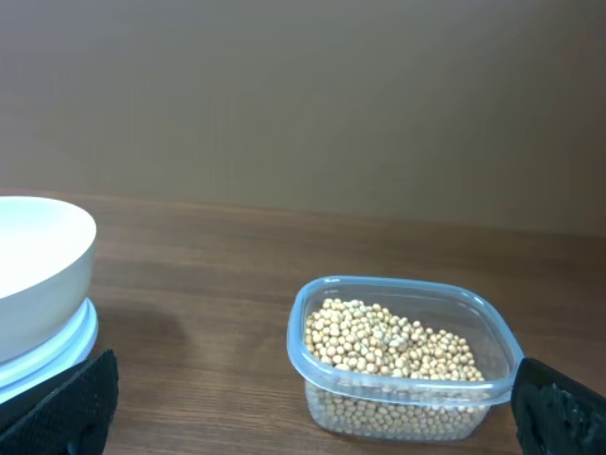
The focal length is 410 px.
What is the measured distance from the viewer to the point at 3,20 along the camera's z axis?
53.7 centimetres

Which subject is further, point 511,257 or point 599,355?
point 511,257

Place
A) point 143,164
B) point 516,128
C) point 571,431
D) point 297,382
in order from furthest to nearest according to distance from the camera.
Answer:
point 143,164 → point 516,128 → point 297,382 → point 571,431

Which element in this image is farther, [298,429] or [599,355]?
[599,355]

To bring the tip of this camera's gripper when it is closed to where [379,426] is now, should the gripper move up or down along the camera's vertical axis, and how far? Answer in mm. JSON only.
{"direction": "down", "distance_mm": 99}

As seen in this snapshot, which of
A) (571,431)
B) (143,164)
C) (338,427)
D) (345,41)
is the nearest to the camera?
(571,431)

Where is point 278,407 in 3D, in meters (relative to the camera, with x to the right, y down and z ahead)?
(-0.018, 0.136, 0.309)

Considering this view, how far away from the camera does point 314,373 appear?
25.1cm

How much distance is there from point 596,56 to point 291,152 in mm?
434

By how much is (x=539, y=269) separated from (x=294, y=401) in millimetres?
395

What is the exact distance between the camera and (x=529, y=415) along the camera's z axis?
0.09 metres

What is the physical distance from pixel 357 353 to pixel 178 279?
0.24 m

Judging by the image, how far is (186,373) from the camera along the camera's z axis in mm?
333

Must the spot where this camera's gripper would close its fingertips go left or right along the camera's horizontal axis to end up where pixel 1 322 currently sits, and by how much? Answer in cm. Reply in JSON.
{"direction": "left", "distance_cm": 18.4}

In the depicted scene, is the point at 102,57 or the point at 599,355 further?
the point at 102,57

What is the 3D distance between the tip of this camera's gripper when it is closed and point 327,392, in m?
0.18

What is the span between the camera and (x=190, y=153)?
1.995 feet

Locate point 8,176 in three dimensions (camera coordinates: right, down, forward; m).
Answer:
(-0.449, -0.078, 0.633)

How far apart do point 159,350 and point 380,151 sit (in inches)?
15.86

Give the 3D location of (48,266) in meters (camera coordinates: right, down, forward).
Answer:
(-0.221, 0.034, 0.361)

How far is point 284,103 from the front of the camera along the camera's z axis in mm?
571

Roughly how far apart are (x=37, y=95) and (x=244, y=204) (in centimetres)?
32.3

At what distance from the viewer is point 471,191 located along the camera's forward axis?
0.62 meters

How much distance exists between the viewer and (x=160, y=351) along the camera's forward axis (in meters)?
0.35

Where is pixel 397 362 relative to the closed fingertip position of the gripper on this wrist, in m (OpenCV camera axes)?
(0.062, 0.058, 0.186)

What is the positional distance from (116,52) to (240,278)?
0.35 m

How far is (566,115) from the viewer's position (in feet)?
1.85
